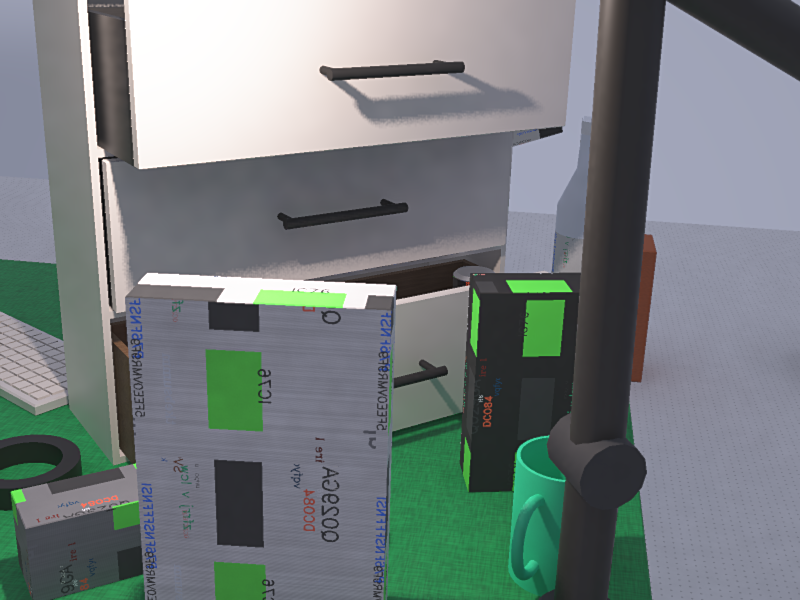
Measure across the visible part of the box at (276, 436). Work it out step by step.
Physical size ≈ 19.4 cm
Opposite edges: (134, 436), (391, 436)
Size in the image = 391 − 134 = 257 px
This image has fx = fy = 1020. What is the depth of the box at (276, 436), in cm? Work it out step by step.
Depth = focal length × physical size / size in the image = 1020 × 19.4 / 257 = 77.0 cm
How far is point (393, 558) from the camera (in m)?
0.917
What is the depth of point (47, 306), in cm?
148.5
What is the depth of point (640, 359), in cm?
352.6
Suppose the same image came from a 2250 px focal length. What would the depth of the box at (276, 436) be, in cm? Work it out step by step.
Depth = focal length × physical size / size in the image = 2250 × 19.4 / 257 = 169.8 cm
